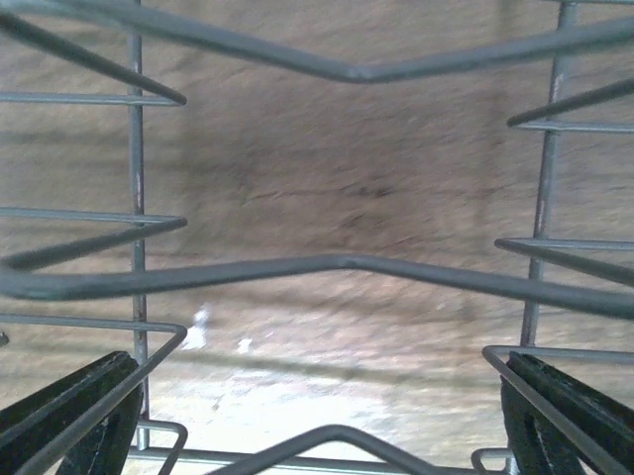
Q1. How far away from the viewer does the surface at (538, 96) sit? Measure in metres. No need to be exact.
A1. About 0.11 metres

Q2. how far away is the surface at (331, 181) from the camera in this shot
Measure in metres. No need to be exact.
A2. About 0.12 metres

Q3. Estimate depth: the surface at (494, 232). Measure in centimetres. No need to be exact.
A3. About 12 centimetres

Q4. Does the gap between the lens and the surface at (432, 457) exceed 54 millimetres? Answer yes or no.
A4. Yes

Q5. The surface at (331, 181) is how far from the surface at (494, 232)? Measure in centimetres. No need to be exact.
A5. About 5 centimetres

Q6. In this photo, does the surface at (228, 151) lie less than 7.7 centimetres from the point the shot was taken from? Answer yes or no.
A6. No

